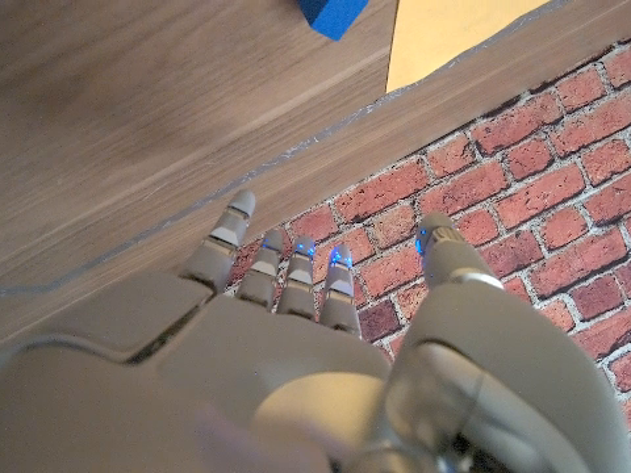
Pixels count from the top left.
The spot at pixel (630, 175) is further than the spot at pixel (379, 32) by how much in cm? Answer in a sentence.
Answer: In this image, the spot at pixel (630, 175) is behind the spot at pixel (379, 32) by roughly 31.2 cm.
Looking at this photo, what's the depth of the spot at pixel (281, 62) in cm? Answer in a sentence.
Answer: Seen from the camera, the spot at pixel (281, 62) lies at a depth of 19.7 cm.
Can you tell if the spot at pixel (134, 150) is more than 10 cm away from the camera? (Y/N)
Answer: Y
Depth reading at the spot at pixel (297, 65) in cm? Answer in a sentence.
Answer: The spot at pixel (297, 65) is at a depth of 20.6 cm.
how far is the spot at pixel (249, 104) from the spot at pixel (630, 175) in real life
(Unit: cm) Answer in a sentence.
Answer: The distance from the spot at pixel (630, 175) to the spot at pixel (249, 104) is 70.7 cm.
